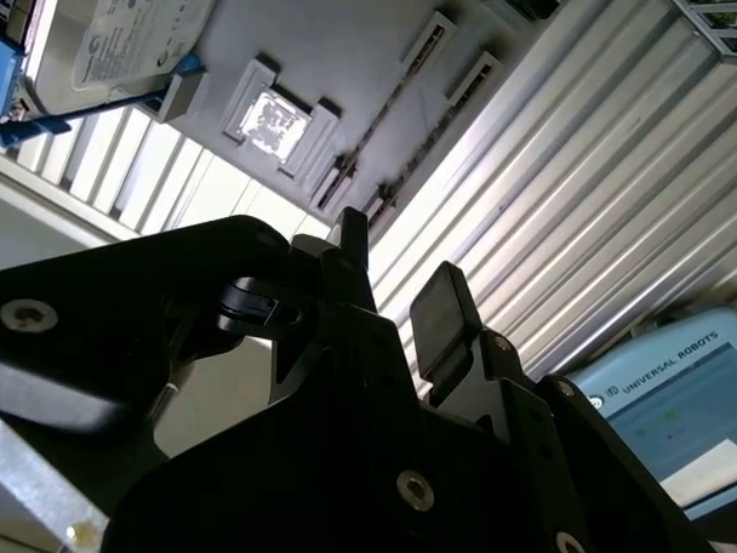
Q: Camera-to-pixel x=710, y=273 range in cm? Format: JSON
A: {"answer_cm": 36.8}
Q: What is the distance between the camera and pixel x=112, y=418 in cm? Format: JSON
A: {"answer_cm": 6.6}
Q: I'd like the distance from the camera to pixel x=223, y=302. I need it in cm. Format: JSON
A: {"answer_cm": 10.1}
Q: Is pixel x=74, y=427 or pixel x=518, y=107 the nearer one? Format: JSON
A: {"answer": "pixel x=74, y=427"}
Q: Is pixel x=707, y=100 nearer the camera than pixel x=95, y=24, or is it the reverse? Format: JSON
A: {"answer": "pixel x=95, y=24"}
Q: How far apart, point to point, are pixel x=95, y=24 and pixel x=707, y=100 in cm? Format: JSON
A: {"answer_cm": 35.2}
